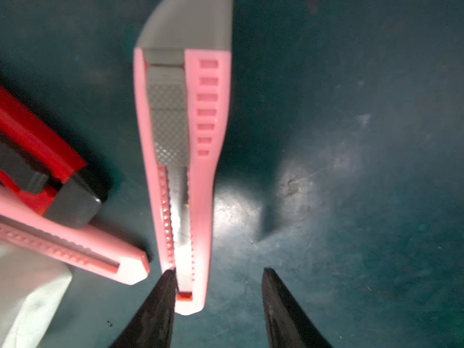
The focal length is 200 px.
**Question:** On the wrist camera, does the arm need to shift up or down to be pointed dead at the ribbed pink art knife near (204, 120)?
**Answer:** up

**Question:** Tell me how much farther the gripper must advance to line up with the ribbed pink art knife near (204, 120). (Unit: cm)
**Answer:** roughly 1.0 centimeters

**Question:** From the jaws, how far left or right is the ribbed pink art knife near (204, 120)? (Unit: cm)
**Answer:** 0.4 centimeters to the left

